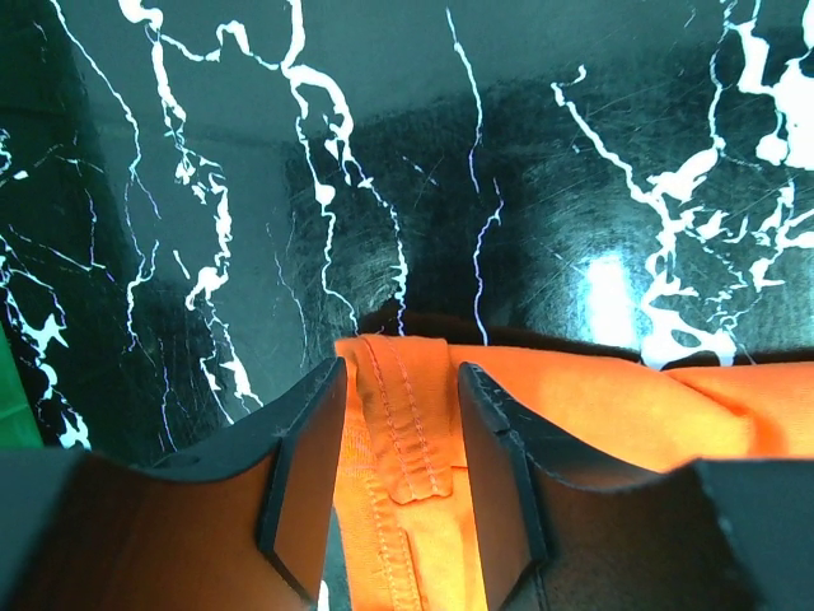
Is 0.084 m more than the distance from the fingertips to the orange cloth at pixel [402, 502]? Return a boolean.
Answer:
true
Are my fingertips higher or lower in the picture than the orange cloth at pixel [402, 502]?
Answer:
higher
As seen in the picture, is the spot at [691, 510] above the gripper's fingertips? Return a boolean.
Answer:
false
